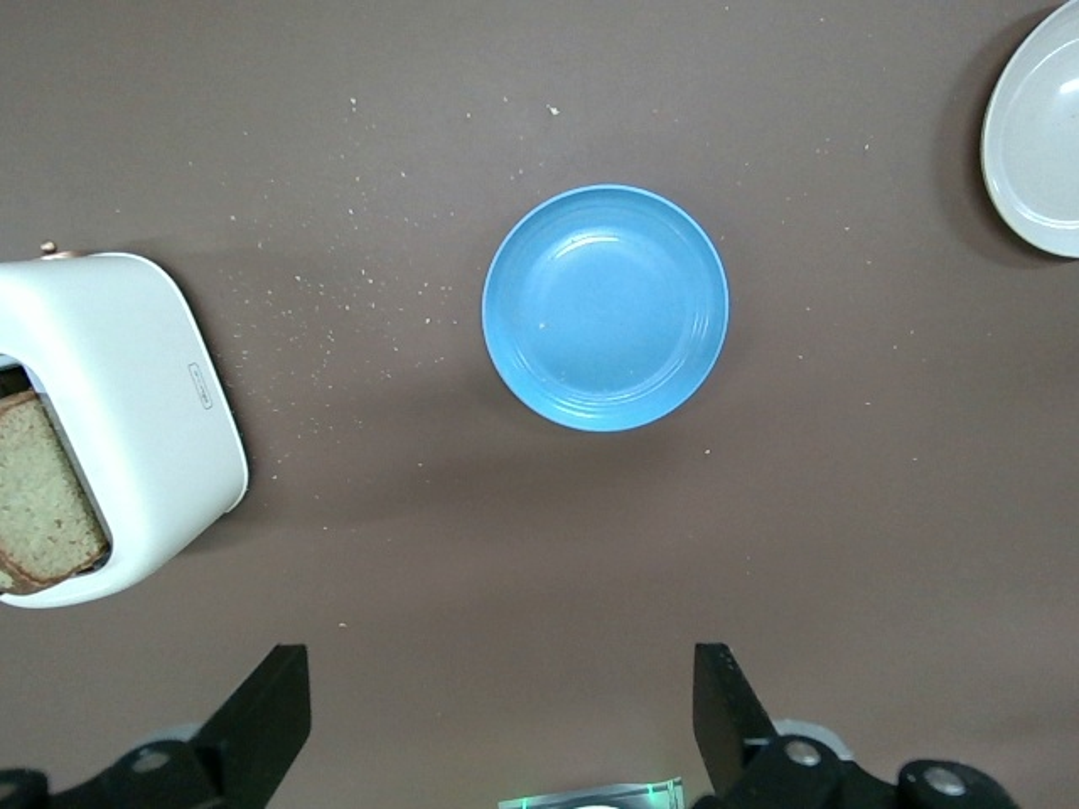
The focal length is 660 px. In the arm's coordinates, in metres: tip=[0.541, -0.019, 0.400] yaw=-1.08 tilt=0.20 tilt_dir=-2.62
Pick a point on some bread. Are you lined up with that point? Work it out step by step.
Bread: at (51, 530)
Where the gripper would land: (528, 348)
Offset right in the picture: about -0.282 m
Offset up in the picture: about -0.066 m
Picture right, in the arm's axes = (cos(yaw), sin(yaw)) = (cos(-1.08), sin(-1.08)) = (0.471, -0.882)
Picture up, in the arm's axes = (-sin(yaw), cos(yaw)) = (0.882, 0.471)
Move = offset right * picture right + offset up * picture up = -0.282 * (0.471, -0.882) + (-0.066) * (0.882, 0.471) = (-0.191, 0.218) m
Target = tip + move = (0.541, -0.019) + (-0.191, 0.218) = (0.350, 0.199) m
Distance to move = sqrt((-0.191)^2 + 0.218^2) = 0.290 m
Lined up (within 0.02 m)? 0.290 >= 0.02, so no
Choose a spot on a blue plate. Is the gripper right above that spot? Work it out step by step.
Blue plate: at (604, 294)
Where the gripper would land: (528, 348)
Offset right in the picture: about 0.063 m
Offset up in the picture: about 0.043 m
Picture right, in the arm's axes = (cos(yaw), sin(yaw)) = (cos(-1.08), sin(-1.08)) = (0.471, -0.882)
Picture up, in the arm's axes = (-sin(yaw), cos(yaw)) = (0.882, 0.471)
Move = offset right * picture right + offset up * picture up = 0.063 * (0.471, -0.882) + 0.043 * (0.882, 0.471) = (0.068, -0.035) m
Target = tip + move = (0.541, -0.019) + (0.068, -0.035) = (0.609, -0.054) m
Distance to move = sqrt(0.068^2 + (-0.035)^2) = 0.076 m
Lined up (within 0.02 m)? 0.076 >= 0.02, so no
